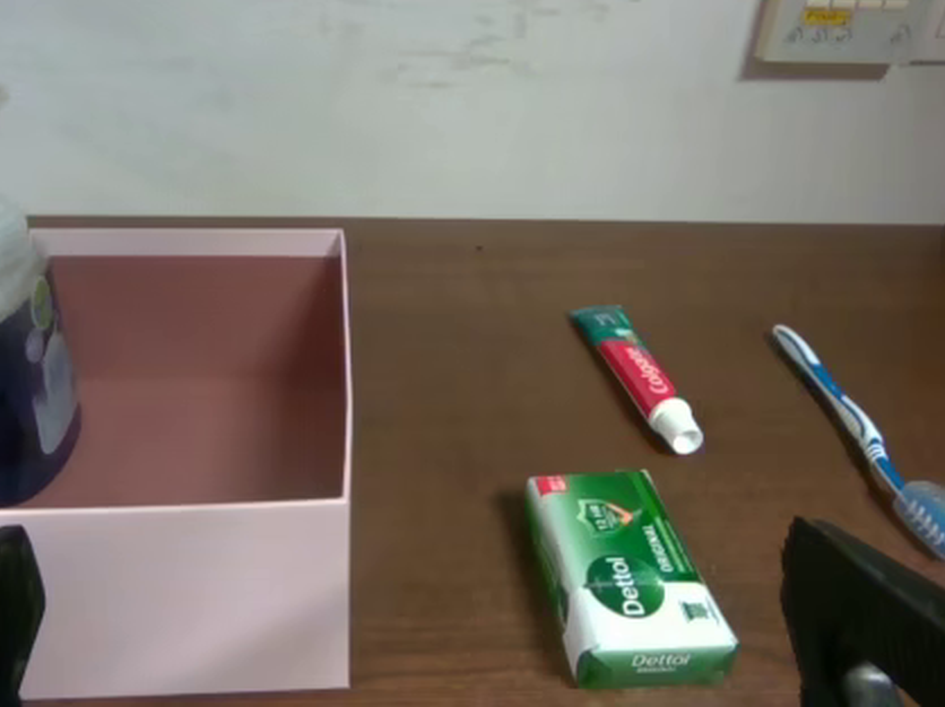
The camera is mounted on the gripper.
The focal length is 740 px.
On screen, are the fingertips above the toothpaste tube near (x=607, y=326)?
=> No
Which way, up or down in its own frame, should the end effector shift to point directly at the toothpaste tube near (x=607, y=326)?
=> Down
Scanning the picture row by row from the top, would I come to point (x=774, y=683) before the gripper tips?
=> No
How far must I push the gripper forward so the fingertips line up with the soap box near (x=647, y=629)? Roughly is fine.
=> 11 centimeters
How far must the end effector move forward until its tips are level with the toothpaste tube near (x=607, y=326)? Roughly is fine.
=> 34 centimeters
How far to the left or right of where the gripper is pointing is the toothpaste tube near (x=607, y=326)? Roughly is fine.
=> Right: 13 centimeters
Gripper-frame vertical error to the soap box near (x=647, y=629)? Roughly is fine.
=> Down: 14 centimeters
